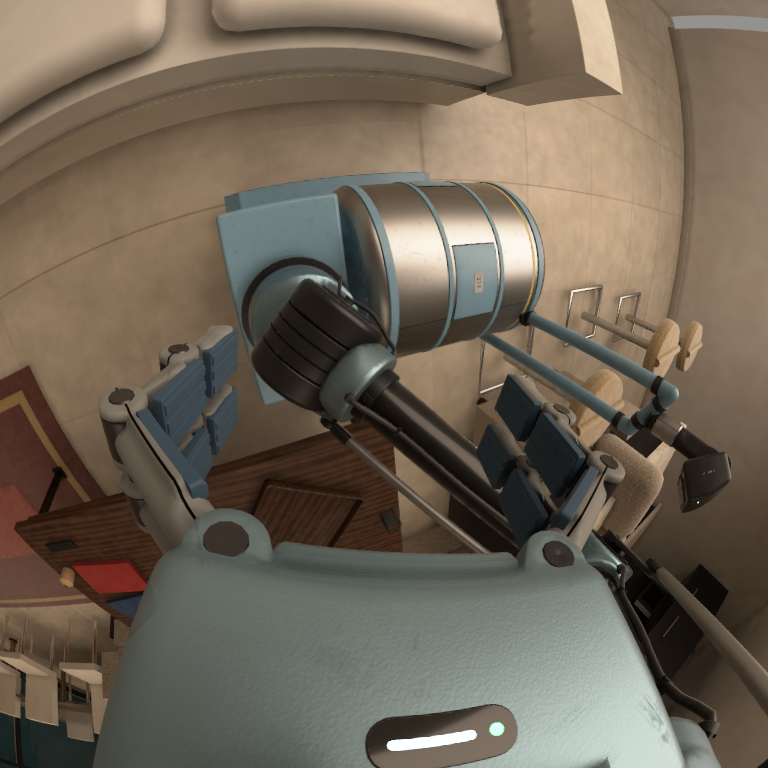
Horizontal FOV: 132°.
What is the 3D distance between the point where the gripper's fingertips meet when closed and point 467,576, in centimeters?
10.5

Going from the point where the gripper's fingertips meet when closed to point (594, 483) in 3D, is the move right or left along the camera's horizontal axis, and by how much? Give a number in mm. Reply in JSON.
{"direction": "right", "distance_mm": 68}

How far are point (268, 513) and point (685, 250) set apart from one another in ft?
13.340

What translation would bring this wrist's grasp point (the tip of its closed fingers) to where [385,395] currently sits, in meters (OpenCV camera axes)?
(0.008, 0.007, 0.240)

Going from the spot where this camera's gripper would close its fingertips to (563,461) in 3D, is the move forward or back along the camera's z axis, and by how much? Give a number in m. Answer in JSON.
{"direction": "back", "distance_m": 0.048}

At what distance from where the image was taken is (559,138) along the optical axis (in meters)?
1.264

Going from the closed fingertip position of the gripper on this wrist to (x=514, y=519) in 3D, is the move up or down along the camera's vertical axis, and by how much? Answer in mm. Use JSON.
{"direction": "down", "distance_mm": 48}

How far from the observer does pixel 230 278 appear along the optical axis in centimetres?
53.5

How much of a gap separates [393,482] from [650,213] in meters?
2.967

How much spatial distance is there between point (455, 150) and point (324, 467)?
1347 millimetres

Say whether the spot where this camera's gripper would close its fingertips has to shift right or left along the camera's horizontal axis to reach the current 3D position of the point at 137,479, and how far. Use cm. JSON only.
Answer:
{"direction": "left", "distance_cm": 4.8}

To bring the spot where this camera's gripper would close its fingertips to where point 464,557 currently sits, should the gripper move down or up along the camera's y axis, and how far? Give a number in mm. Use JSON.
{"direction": "down", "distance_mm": 27}

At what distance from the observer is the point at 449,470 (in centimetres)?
37.1

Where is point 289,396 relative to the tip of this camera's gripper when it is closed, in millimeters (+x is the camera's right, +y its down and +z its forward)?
(-106, 9, 237)

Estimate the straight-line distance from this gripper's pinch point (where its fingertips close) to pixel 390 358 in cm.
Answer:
25.2

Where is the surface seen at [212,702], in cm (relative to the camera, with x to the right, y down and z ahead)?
(-1.9, 3.6, 2.2)

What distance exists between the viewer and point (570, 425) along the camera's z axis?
0.116m

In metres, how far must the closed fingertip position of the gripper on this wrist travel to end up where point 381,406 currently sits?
0.239

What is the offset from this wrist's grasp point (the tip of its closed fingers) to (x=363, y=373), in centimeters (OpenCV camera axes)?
(-1.6, -1.8, 22.3)

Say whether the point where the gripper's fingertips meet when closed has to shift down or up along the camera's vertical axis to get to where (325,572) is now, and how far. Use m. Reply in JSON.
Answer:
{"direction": "down", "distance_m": 0.022}
